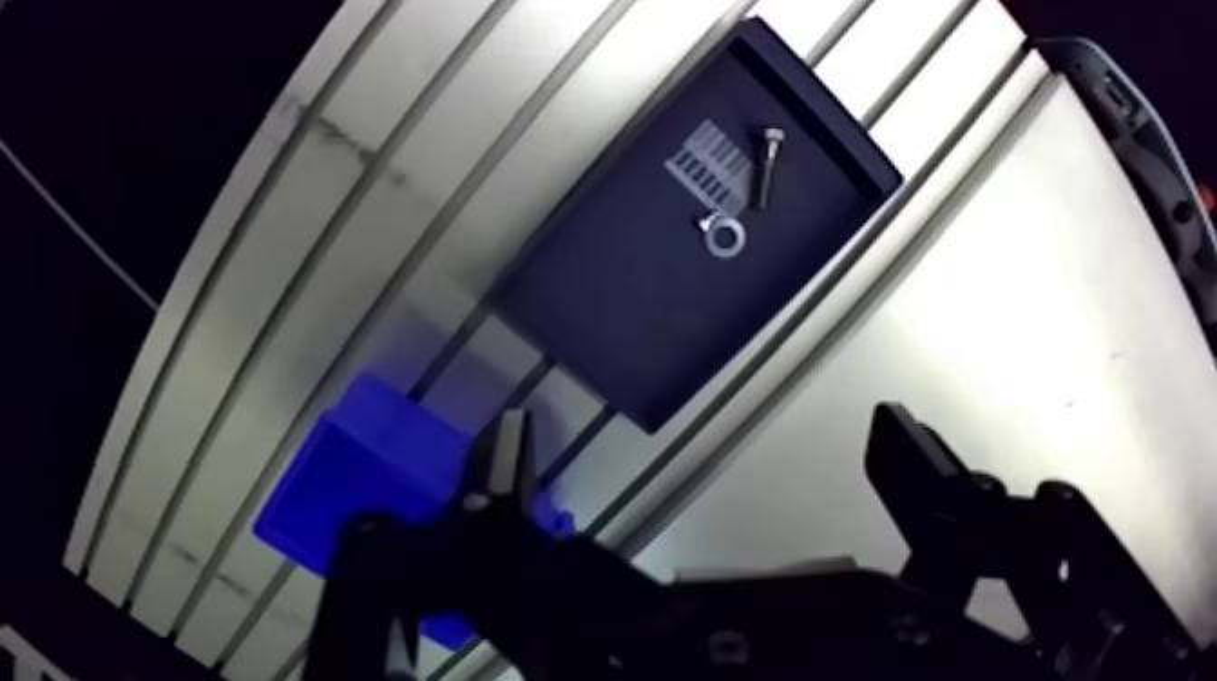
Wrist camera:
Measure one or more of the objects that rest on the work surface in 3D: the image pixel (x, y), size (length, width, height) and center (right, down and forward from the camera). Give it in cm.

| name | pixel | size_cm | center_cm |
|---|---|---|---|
| black tray | [618, 285] | [21.0, 13.2, 2.4] | [5.1, -5.7, 37.5] |

